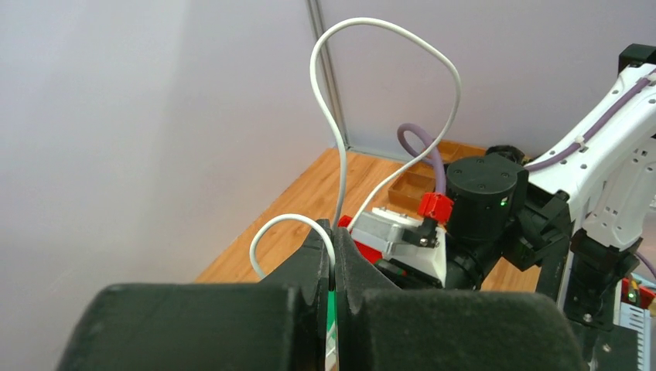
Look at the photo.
**Question:** Guess how far the spot at pixel [531, 215] is from the lens.
**Answer:** 32.6 centimetres.

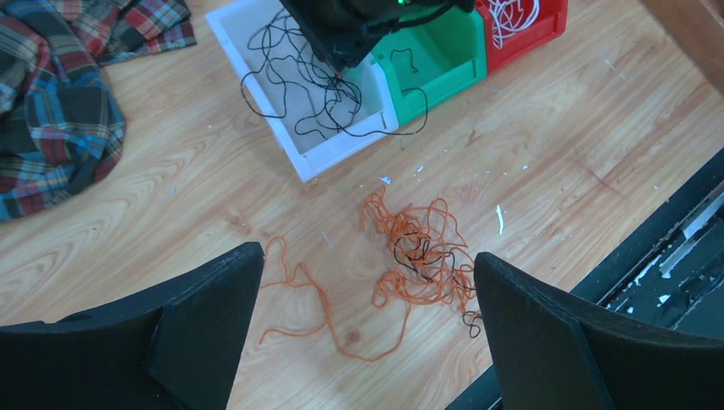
**Question:** Guess how far the spot at pixel [367, 349] is from the lens.
**Answer:** 38.1 centimetres.

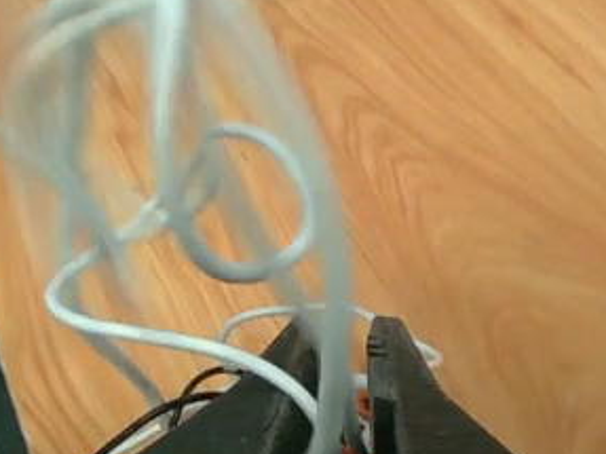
**Question:** Guess how far the spot at pixel [17, 294] is from the lens.
**Answer:** 36.1 centimetres.

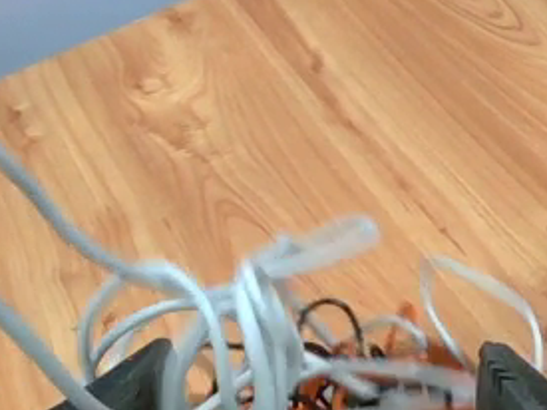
**Question:** Guess how far the wooden tabletop at [464, 120] is from the lens.
**Answer:** 46.5 centimetres.

